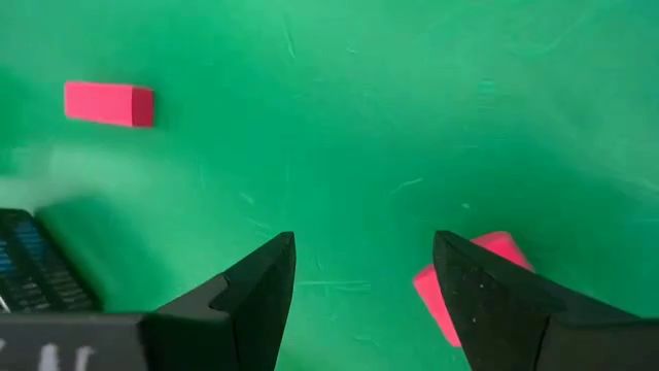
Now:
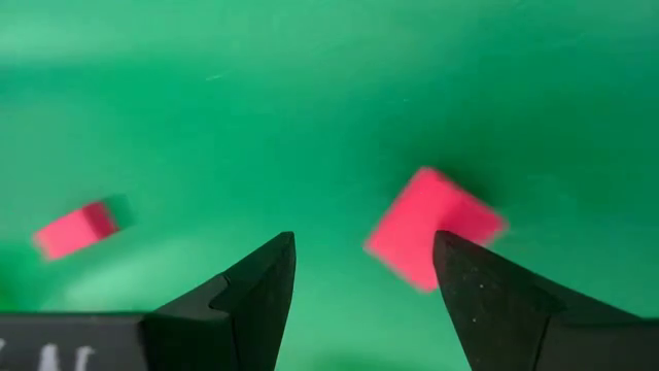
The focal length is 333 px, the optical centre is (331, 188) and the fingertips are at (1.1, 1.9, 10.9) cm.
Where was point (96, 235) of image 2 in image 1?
[127, 120]
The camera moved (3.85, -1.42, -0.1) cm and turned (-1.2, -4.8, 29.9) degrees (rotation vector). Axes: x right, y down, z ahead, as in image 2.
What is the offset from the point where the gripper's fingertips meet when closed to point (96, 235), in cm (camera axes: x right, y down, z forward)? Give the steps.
Same point in image 1: (127, 120)
Lens distortion: small
Without the rotation = (127, 120) rotated by (1.2, 4.8, -29.9) degrees = (154, 215)
Disparity in x = 154 − 96 = 58 px
Pixels from centre = 154 − 331 = -177 px
Depth = (focal length × move right − pixels from centre × move ahead) ÷ disparity = (333 × 3.85 − (-177) × (-0.1)) ÷ 58 = (1282.05 − 17.7) ÷ 58 = 1264.35 ÷ 58 = 21.8 cm
Right of the camera ≈ -15.6 cm
Down from the camera ≈ 3.1 cm
Offset = (right, down, depth) − fingertips = (-15.6, 3.1, 21.8) − (1.1, 1.9, 10.9) = (-16.7, 1.2, 10.9) cm
Between the fingers? no
